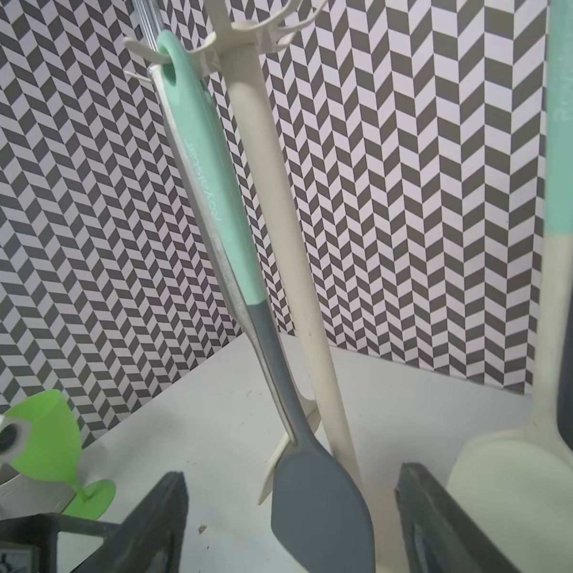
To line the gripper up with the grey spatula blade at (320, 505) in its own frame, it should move 32 millimeters to the right and 124 millimeters down.
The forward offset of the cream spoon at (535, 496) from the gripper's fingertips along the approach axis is 50 millimeters.
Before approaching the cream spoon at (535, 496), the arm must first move 142 millimeters to the right and 81 millimeters down.
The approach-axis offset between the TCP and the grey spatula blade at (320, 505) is 72 millimeters.
